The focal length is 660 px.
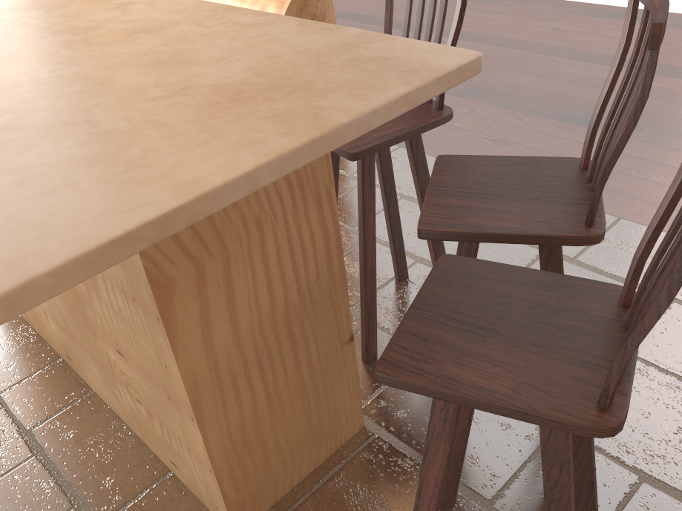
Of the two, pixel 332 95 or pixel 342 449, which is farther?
pixel 342 449

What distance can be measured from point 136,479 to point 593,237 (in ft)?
5.12

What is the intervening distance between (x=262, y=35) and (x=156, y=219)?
2.69 feet

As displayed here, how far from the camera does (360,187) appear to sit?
2.11 m

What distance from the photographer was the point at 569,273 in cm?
272

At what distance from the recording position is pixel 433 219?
1.58 meters

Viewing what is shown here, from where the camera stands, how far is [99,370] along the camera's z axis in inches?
86.0

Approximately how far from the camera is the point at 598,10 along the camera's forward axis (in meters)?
5.60

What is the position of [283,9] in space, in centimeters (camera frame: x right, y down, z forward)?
(-31, -134, 358)

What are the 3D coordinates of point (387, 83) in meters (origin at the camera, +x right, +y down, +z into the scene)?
(0.09, -0.32, 1.24)

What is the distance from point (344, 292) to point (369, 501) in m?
0.63

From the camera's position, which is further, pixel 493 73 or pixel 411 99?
pixel 493 73

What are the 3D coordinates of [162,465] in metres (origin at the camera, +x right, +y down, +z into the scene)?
(-0.58, 0.68, 2.13)

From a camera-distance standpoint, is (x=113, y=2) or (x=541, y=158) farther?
(x=113, y=2)

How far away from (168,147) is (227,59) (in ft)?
1.43

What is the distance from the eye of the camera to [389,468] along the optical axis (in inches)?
79.8

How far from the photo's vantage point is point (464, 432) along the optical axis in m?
1.64

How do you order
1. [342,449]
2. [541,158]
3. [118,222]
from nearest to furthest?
[118,222] → [541,158] → [342,449]

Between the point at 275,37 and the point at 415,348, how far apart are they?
2.68 ft

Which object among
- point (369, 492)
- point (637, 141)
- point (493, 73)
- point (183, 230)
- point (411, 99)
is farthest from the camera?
point (493, 73)

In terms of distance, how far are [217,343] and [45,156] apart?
2.02ft

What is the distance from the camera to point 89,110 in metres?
1.29

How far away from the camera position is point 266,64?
4.60ft
